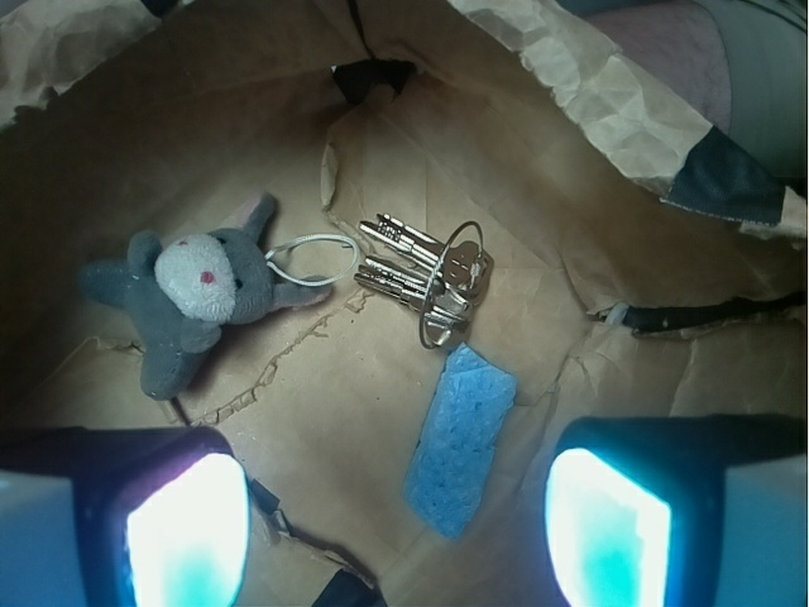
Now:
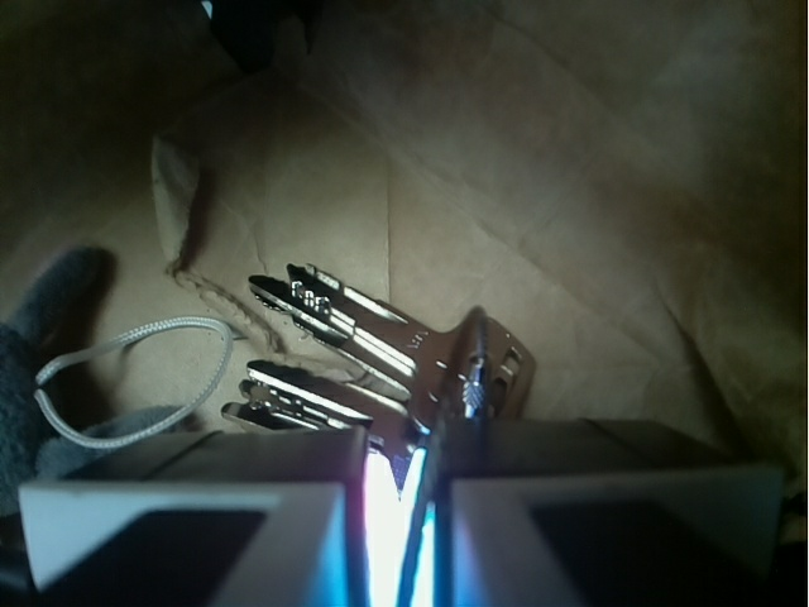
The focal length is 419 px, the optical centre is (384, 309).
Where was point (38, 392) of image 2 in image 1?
[269, 262]
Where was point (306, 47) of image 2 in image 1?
[391, 98]
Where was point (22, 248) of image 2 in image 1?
[220, 191]
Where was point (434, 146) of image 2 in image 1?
[450, 156]
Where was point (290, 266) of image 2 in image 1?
[377, 214]
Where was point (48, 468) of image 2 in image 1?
[280, 297]
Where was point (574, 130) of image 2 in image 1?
[518, 158]
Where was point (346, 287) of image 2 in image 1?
[406, 225]
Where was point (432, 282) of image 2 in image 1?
[447, 224]
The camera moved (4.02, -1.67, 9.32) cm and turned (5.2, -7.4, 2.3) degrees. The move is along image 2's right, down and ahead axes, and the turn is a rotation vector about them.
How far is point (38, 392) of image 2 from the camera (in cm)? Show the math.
In image 1: (269, 262)
Lens distortion: too large to triangulate
Depth ≈ 7.2 cm
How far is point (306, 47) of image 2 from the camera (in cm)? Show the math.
In image 1: (391, 98)
Lens distortion: too large to triangulate
Depth ≈ 9.0 cm
